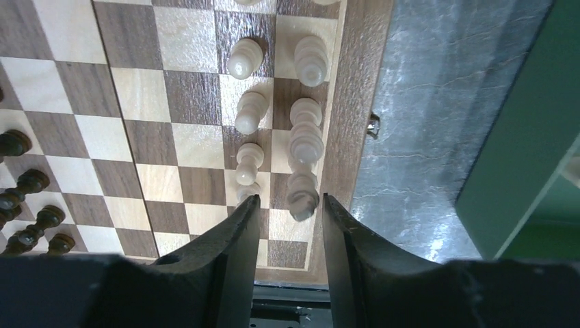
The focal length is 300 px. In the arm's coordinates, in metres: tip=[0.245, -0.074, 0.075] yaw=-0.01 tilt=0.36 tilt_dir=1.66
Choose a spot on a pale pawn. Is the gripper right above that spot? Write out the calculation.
Pale pawn: pixel (250, 153)
Going straight down, the gripper lands at: (291, 201)
Gap right in the image ≈ -0.025 m
Gap up in the image ≈ 0.010 m
Image right, in the arm's axes = (cos(yaw), sin(yaw)) = (cos(-0.01), sin(-0.01)) = (1.000, -0.010)
Image up, in the arm's axes = (-sin(yaw), cos(yaw)) = (0.010, 1.000)
Move = gap right × image right + gap up × image up = -0.025 × (1.000, -0.010) + 0.010 × (0.010, 1.000) = (-0.025, 0.010) m
New position = tip + move = (0.245, -0.074) + (-0.025, 0.010) = (0.220, -0.064) m
Distance to move = √((-0.025)² + 0.010²) = 0.027 m
Lined up (within 0.02 m)? 0.027 ≥ 0.02, so no
